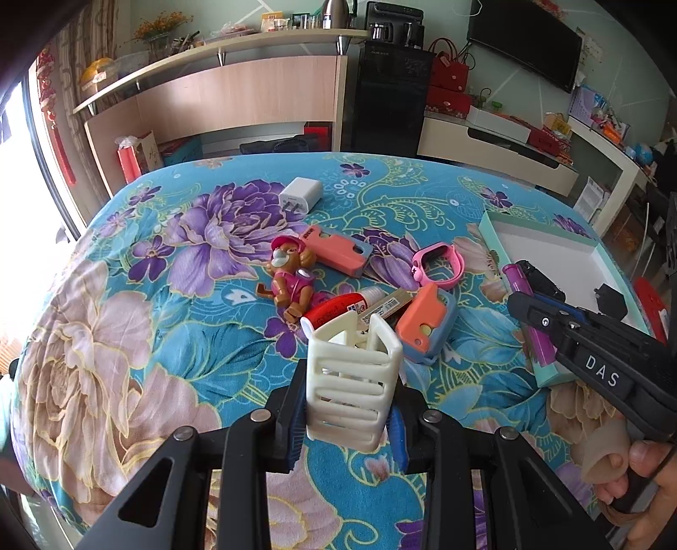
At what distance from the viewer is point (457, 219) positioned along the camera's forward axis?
1.047 feet

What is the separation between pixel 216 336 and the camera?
195 mm

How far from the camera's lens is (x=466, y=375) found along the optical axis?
18.8cm

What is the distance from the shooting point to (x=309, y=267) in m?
0.222

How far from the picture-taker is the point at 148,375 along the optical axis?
16.5 centimetres

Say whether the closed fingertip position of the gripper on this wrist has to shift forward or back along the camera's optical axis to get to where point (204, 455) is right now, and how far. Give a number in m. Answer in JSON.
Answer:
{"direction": "back", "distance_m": 0.070}

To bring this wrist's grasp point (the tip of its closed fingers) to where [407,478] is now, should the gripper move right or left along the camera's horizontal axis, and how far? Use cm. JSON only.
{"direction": "right", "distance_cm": 4.3}

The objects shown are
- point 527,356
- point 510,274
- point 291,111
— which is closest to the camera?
point 510,274

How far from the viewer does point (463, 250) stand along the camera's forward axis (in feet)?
0.927

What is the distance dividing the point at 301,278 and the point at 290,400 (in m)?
0.135

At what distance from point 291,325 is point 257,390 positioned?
0.200ft

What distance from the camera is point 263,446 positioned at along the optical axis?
6.6cm

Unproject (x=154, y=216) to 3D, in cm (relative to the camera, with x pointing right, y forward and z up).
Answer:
(-27.3, 28.9, 11.9)

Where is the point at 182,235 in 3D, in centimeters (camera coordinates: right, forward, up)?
(-19.8, 26.8, 7.8)

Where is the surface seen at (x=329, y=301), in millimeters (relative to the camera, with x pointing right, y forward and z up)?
(-11, 201, -2)

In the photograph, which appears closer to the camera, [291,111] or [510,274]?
[510,274]

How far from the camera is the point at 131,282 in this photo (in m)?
0.219

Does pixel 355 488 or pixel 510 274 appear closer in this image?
pixel 355 488

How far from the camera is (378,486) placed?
0.450ft

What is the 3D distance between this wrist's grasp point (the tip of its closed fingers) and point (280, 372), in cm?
7.1

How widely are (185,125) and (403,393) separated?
169.9cm

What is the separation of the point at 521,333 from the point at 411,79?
3.973 ft

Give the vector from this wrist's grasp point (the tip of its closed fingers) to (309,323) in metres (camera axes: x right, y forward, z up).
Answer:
(-0.024, 0.056, 0.017)

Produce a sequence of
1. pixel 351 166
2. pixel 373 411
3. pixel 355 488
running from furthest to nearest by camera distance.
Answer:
pixel 351 166
pixel 355 488
pixel 373 411

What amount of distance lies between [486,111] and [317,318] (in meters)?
1.574

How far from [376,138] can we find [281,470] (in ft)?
4.455

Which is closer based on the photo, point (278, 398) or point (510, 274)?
point (278, 398)
